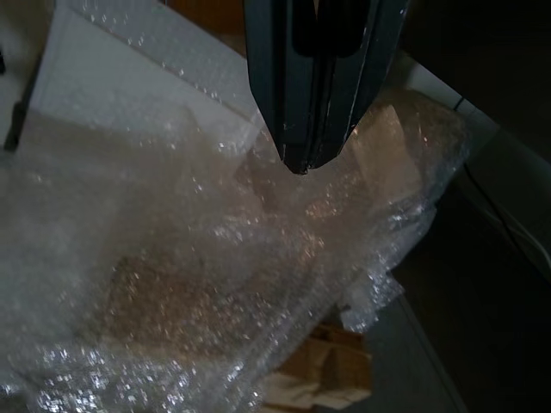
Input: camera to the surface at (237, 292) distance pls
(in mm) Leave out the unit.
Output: 308
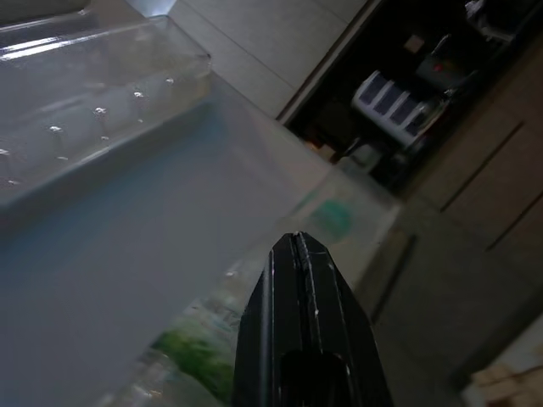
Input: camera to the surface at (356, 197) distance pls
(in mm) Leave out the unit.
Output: 266
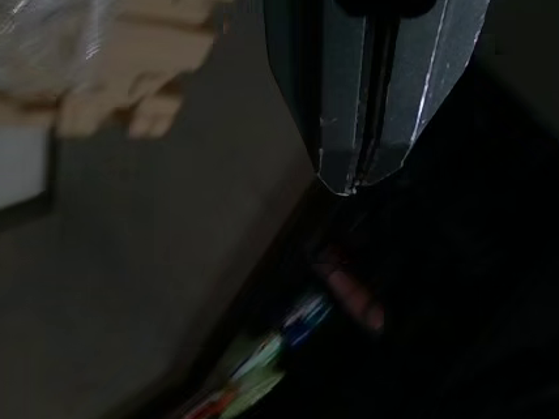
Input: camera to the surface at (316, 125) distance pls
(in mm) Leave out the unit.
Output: 82
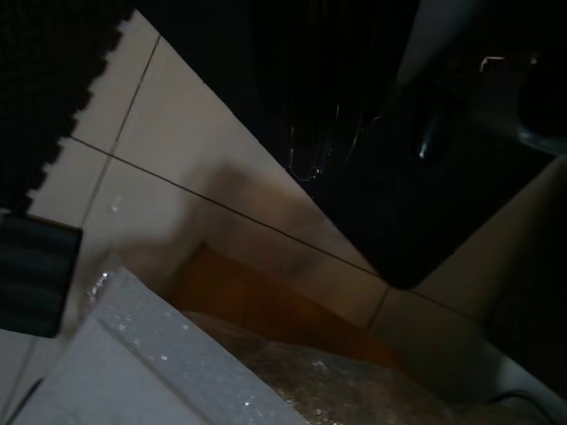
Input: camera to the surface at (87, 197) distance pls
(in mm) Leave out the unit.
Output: 594
